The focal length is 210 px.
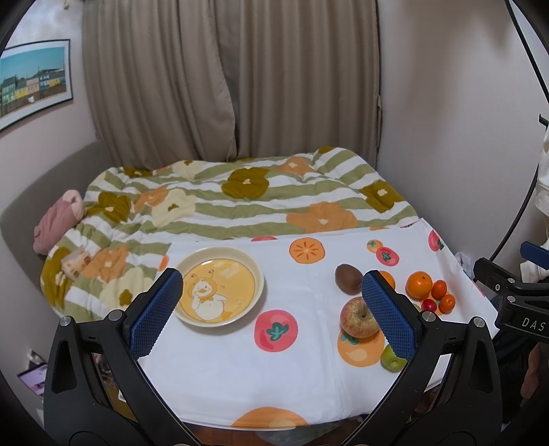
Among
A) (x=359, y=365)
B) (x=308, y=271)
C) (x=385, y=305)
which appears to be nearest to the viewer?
(x=385, y=305)

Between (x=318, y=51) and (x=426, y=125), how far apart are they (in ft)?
2.580

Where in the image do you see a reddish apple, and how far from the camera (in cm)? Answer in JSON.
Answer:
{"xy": [359, 317], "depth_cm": 27.2}

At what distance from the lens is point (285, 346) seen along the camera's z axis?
292 millimetres

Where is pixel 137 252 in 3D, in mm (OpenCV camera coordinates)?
(-573, 181, 751)

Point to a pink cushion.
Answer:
[58,224]

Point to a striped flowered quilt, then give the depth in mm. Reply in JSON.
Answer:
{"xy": [240, 195], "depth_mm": 1019}

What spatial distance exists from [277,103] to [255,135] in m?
0.261

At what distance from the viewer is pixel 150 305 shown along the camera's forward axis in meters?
0.072

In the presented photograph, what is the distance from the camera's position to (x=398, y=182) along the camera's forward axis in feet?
3.909

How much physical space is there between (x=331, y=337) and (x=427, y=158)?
1.046 meters

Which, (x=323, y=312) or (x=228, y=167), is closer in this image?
(x=323, y=312)

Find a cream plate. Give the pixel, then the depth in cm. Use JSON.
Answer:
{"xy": [220, 289], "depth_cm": 38.9}

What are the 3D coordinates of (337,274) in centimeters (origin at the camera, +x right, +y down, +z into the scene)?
(12.6, 12.6, 38.1)

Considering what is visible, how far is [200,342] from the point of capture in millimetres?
296

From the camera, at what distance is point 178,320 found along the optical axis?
32.9cm

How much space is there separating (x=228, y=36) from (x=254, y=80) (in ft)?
1.193

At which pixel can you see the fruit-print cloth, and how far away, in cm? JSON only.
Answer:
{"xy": [240, 360], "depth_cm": 27.2}

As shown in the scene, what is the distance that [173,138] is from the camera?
1.264 meters

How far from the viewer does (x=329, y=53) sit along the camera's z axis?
1.024 metres

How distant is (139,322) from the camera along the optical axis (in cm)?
6.2

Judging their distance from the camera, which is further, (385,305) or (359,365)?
(359,365)
